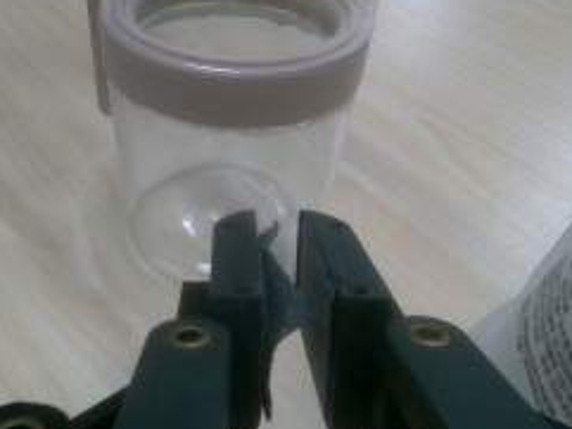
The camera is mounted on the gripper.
Report the point-to-point distance between the spot at pixel [525, 226] and the spot at pixel [53, 81]. (Unit: inches)
Straight line: 9.9 inches.
Report the point-to-point distance between the spot at pixel [240, 363] and the spot at pixel [369, 361]. (Unit: inches)
Straight line: 0.7 inches.
Report the point-to-point distance between the spot at pixel [214, 112] and the spot at pixel [98, 240]. (Unit: inches)
Straight line: 3.8 inches.
Identify the one closer to the camera: the spot at pixel [240, 363] or the spot at pixel [53, 81].
The spot at pixel [240, 363] is nearer the lens.
Who's closer to the camera, the spot at pixel [214, 112] or the spot at pixel [525, 226]?
The spot at pixel [214, 112] sits closer.
Is the distance from the camera to the spot at pixel [369, 361] smaller than the distance from the camera to the spot at pixel [98, 240]? Yes or no?
Yes.
